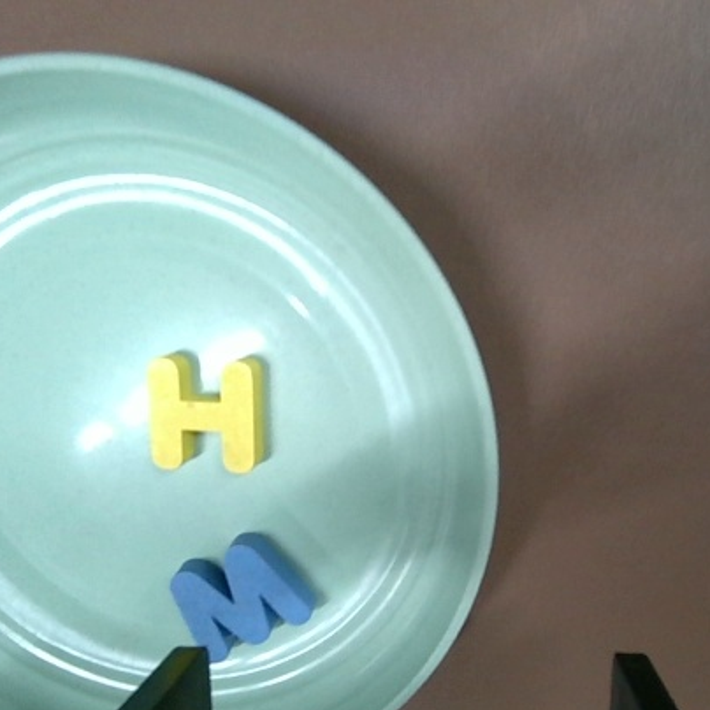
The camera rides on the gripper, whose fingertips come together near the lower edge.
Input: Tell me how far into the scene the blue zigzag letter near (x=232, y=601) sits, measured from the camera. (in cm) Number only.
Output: 20.8
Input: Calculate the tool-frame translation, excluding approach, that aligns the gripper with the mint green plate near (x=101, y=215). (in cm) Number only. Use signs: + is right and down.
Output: (-8.4, -11.7)
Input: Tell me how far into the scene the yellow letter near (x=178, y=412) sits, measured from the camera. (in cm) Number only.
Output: 19.0
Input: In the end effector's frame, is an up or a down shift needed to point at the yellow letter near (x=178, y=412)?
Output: up
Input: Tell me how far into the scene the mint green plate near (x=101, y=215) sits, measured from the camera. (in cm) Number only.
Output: 18.0
